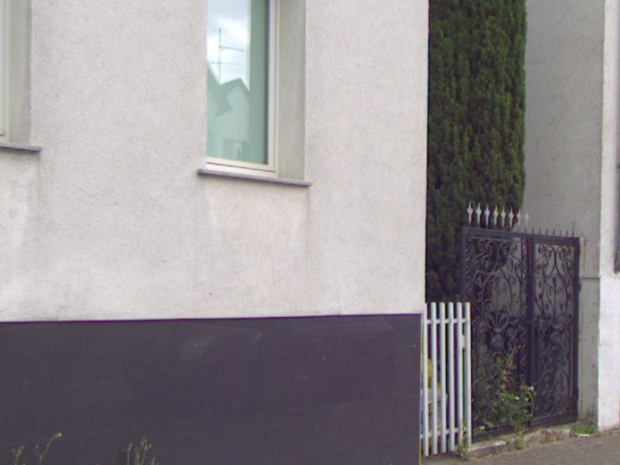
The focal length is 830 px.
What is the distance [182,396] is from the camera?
475 centimetres

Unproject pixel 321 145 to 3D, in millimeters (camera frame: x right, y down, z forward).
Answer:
(82, -545, 5556)

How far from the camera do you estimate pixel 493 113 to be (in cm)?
758

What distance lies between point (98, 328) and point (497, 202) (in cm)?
418

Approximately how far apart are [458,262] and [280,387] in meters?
2.68

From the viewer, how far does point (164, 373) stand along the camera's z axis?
15.4 ft

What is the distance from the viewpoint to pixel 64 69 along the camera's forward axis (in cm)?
440

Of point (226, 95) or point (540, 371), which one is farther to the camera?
point (540, 371)

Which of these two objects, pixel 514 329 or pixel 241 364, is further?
pixel 514 329

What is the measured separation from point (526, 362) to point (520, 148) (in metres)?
1.92

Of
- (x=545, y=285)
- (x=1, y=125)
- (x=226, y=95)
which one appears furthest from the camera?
(x=545, y=285)

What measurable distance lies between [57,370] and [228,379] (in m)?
1.08

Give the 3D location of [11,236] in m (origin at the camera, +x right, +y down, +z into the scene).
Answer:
(-1.49, 0.02, 4.16)

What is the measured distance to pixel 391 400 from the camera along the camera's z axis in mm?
5866

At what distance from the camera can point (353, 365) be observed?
562 cm

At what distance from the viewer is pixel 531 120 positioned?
8764 millimetres

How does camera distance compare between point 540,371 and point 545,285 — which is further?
point 545,285

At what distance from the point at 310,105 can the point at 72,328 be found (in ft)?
6.95

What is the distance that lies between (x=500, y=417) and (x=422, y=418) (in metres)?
1.29

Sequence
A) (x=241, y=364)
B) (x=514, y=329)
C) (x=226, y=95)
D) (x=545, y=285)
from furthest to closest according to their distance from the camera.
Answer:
1. (x=545, y=285)
2. (x=514, y=329)
3. (x=226, y=95)
4. (x=241, y=364)

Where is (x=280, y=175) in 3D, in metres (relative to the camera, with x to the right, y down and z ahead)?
(-0.20, -0.37, 5.66)

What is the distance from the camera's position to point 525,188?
25.3ft

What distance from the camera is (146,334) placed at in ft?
15.1
